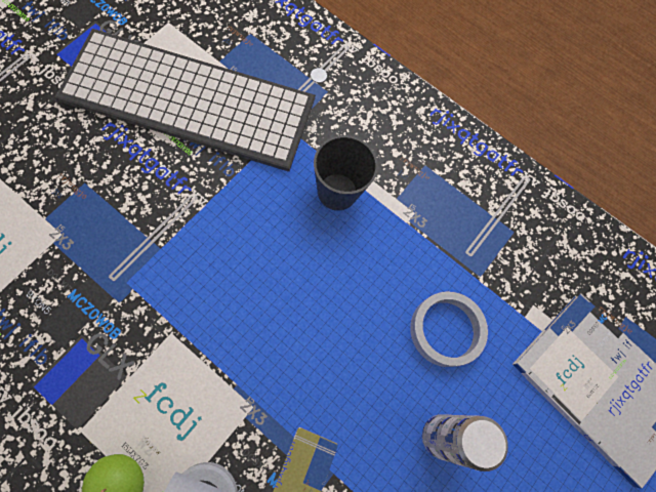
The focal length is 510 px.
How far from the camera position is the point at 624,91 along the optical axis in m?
1.661

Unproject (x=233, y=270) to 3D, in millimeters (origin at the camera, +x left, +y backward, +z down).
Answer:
(129, -685, 32)

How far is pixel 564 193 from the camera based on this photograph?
30.55 inches

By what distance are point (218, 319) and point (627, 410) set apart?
0.539m

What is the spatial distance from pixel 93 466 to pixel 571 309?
0.628 meters

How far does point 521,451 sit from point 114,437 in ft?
1.660

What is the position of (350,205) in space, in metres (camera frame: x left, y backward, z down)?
(-0.030, -0.713, -0.057)

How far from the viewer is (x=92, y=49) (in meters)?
0.746

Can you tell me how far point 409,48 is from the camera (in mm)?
1628

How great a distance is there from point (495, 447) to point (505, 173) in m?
0.413

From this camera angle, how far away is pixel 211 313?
2.179 ft

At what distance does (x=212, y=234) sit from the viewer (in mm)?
697

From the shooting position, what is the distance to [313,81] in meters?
0.791

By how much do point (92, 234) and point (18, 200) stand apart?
0.116 m

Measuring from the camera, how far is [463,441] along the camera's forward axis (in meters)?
0.521

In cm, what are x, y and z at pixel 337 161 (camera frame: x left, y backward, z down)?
(-1.3, -71.1, -11.8)

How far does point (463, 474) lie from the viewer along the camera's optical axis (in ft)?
2.094

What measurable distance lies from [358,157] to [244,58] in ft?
0.862

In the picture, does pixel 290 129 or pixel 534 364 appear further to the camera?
pixel 290 129
